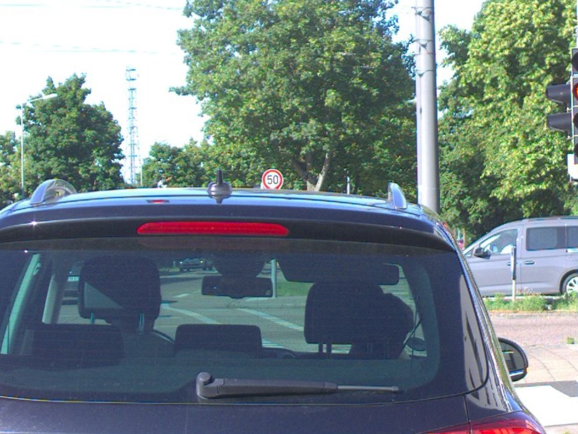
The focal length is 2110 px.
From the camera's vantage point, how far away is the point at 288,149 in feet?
226

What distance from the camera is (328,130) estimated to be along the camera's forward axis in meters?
67.4

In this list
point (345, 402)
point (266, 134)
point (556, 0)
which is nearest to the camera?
point (345, 402)

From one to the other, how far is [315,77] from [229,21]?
3.36 metres

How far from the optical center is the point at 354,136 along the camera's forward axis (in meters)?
69.3

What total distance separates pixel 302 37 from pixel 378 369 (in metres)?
62.1

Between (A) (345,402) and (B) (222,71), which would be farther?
(B) (222,71)

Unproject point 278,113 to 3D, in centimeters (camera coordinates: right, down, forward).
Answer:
(-31, -329, 6783)

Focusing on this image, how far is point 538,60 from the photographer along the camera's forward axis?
5205cm

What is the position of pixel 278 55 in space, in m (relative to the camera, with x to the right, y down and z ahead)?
(-0.34, -5.04, 66.15)

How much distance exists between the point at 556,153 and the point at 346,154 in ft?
67.3

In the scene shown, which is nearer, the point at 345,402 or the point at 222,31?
the point at 345,402

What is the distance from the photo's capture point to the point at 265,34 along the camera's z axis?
66.1 m

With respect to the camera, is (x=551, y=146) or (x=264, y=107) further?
(x=264, y=107)

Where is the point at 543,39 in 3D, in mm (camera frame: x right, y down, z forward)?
(5842, -4041, 48397)

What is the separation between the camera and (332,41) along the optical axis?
2616 inches

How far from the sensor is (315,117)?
6922 centimetres

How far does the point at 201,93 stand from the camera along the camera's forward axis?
230 feet

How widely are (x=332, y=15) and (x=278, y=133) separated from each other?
4.32 meters

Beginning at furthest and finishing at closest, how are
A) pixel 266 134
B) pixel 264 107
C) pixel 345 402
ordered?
pixel 266 134
pixel 264 107
pixel 345 402

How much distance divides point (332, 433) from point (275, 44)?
6274 cm

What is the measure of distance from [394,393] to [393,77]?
2525 inches

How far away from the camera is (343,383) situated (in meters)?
4.71
